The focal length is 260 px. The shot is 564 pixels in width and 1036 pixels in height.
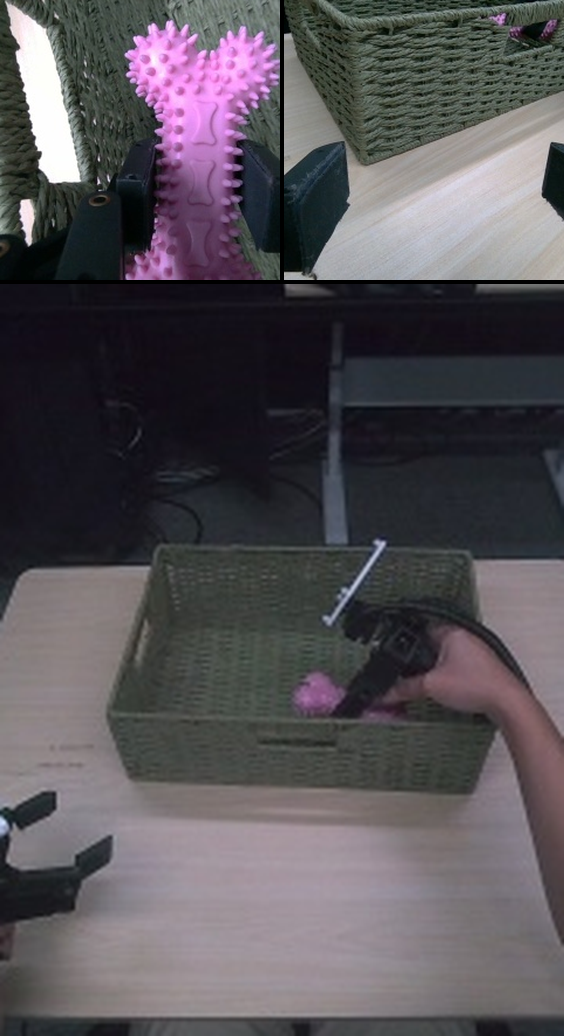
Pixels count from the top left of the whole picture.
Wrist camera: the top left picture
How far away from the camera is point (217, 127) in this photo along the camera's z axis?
71 millimetres

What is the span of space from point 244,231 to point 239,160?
3.79 inches

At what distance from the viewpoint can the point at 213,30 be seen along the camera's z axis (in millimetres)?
172

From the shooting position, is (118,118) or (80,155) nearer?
(80,155)

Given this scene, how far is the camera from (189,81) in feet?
0.240

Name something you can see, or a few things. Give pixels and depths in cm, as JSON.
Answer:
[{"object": "basket wall", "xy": [97, 84], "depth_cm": 16.2}, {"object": "pink spiky bone-shaped toy", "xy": [203, 144], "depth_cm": 7.1}]

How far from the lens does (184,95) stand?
7.3 centimetres

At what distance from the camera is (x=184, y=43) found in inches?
2.91

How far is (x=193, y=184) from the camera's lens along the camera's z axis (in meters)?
0.071

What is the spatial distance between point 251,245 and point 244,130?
0.073 meters

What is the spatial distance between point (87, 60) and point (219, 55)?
0.104 metres

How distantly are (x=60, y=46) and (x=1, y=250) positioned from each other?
104 millimetres

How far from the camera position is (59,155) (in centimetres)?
21.6

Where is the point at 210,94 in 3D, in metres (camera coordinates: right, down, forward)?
(0.020, -0.013, 0.072)

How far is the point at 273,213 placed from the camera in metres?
0.064

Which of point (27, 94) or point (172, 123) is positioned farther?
point (27, 94)

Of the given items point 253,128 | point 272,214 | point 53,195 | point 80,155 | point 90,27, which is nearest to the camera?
point 272,214

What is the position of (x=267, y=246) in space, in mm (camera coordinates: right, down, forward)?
(35, 29, 66)
